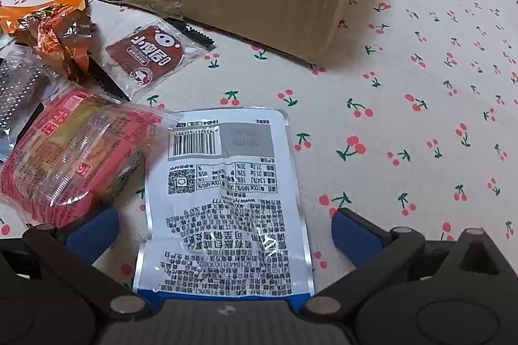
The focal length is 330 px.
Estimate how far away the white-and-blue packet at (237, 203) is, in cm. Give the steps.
Physical size: about 7.3 cm
Opposite edges: (145, 198), (299, 208)
Size in the image = sqrt((299 - 145)^2 + (208 - 198)^2) = 154 px
Depth = focal length * physical size / size in the image = 330 * 7.3 / 154 = 15.6 cm
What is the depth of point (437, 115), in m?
0.19
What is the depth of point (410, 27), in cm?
23.4
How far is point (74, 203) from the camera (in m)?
0.13
